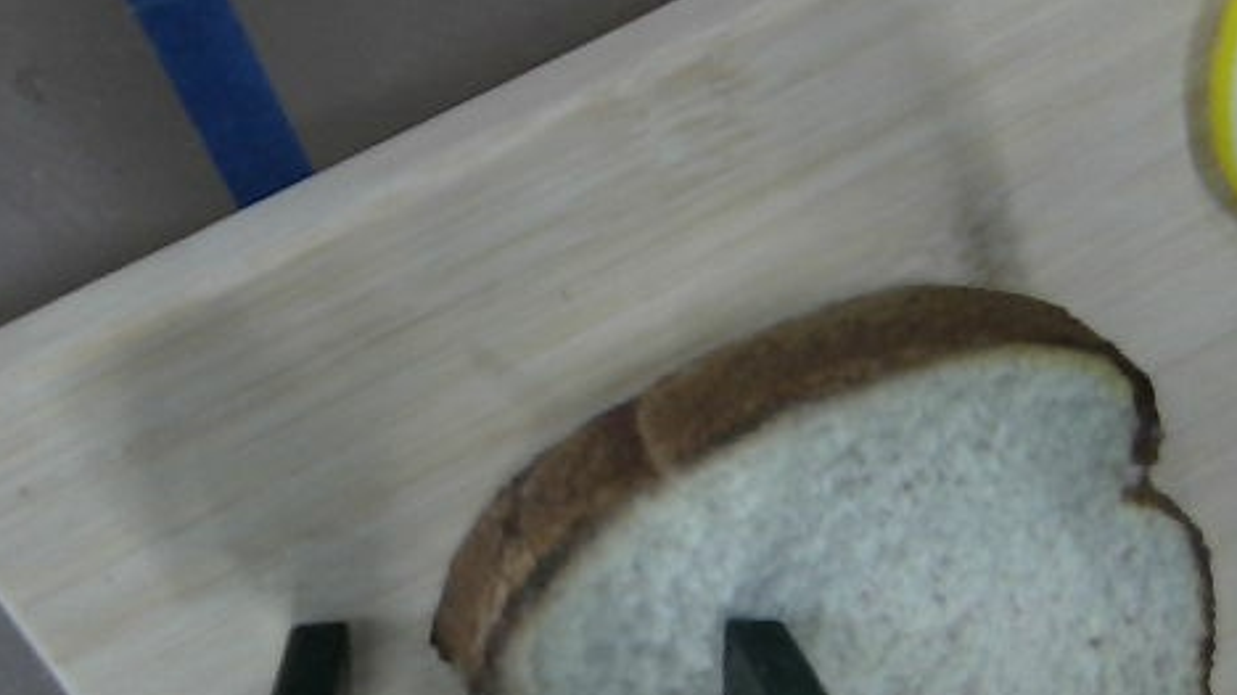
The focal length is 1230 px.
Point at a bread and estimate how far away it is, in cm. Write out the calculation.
Pixel: (905, 474)
Edges: (435, 624), (1200, 545)
Span in the image = √((1200 - 435)² + (624 - 545)²) = 769 px
Physical span ≈ 10.0 cm
Distance from the camera = focal length × physical span / span in the image = 1230 × 10.0 / 769 = 16.0 cm
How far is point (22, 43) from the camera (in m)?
0.133
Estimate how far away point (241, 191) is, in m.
0.144
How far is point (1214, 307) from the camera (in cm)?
16.5
